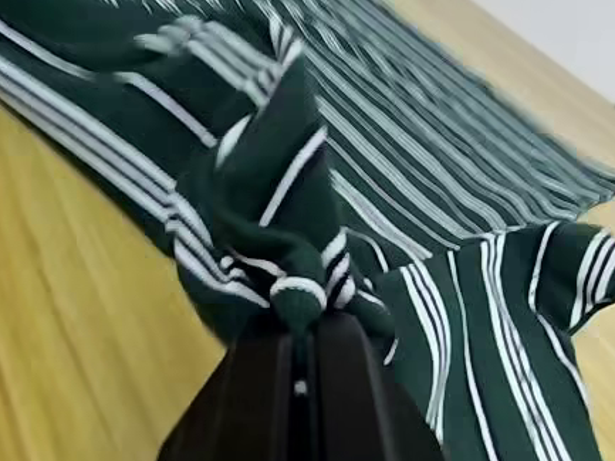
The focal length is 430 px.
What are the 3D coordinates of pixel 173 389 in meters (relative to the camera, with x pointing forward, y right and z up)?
(0.126, -0.040, -0.048)

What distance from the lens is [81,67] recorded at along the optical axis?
7.20 inches

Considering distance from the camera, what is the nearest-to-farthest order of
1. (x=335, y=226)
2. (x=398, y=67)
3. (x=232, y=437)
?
(x=232, y=437)
(x=335, y=226)
(x=398, y=67)

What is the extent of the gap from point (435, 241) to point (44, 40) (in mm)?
189

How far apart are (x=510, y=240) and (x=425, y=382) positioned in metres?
0.103

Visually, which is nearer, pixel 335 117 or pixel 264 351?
pixel 264 351

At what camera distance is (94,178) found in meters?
0.157

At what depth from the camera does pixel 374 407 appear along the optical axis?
62 millimetres

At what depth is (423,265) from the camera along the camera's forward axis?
18.4 cm

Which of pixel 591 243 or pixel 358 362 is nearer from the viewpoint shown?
pixel 358 362

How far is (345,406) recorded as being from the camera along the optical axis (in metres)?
0.062

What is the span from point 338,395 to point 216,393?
1.9 centimetres

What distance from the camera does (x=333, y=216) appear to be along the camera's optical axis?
0.102 meters

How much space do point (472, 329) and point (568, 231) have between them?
0.084 metres

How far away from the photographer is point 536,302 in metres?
0.195

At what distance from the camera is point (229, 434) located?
0.059 metres

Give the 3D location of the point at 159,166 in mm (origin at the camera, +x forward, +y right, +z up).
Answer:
(157, -53, 23)

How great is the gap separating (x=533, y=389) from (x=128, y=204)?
166mm

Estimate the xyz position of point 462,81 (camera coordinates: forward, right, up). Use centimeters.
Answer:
(38.7, 13.3, 12.7)

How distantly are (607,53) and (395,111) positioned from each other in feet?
1.502

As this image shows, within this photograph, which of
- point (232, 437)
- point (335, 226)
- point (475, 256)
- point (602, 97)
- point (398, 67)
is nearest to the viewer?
point (232, 437)

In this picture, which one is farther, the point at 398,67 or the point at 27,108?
the point at 398,67

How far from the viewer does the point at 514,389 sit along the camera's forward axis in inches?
6.24
